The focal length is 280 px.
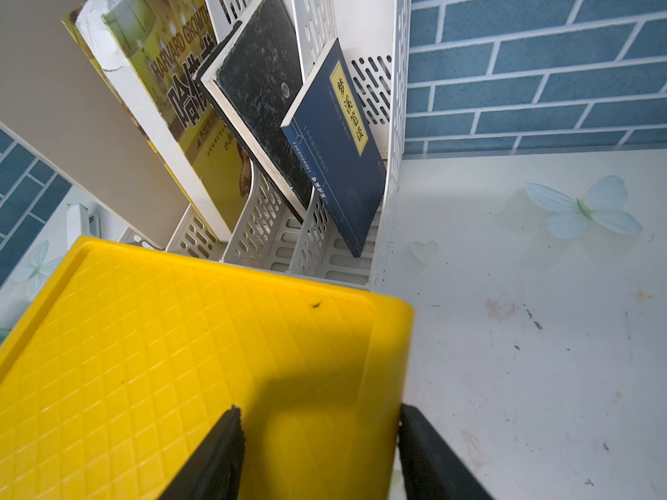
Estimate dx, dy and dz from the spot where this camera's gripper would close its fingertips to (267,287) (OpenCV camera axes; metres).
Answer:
(-0.022, -0.038, 0.025)

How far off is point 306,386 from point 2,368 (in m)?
0.149

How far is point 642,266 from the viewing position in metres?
0.326

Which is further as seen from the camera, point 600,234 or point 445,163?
point 445,163

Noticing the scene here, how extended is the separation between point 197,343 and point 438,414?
0.260 meters

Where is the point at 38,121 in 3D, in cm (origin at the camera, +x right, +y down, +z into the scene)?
(-23.6, -9.6, 21.0)

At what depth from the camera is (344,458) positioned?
84mm

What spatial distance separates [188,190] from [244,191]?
84 mm

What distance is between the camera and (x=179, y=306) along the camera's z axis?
0.121m

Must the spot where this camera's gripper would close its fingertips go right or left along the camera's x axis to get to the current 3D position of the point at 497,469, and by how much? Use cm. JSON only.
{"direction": "right", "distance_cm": 15.1}

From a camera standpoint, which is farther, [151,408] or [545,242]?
[545,242]

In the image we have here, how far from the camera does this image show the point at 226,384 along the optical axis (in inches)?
3.97

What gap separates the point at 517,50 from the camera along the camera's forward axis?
34.3 centimetres

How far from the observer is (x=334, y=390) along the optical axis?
0.308ft

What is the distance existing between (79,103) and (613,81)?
551 mm

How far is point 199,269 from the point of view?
0.129 m

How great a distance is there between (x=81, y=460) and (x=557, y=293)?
40.8 centimetres

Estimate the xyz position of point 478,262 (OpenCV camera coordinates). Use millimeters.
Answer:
(175, 15, 355)

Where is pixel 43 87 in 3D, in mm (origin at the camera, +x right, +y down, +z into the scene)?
(-231, -120, 211)

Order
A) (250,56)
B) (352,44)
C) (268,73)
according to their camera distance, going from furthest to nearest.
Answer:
(352,44) → (268,73) → (250,56)

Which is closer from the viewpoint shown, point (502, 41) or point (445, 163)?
point (502, 41)

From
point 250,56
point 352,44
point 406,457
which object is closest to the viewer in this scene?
point 406,457

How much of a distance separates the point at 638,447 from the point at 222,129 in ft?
1.557

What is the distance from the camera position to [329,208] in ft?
0.994

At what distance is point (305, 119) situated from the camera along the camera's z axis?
254 mm

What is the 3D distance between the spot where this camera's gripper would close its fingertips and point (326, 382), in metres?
0.012

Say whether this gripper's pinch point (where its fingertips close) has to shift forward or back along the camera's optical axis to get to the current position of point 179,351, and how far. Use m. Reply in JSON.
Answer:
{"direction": "forward", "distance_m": 0.018}
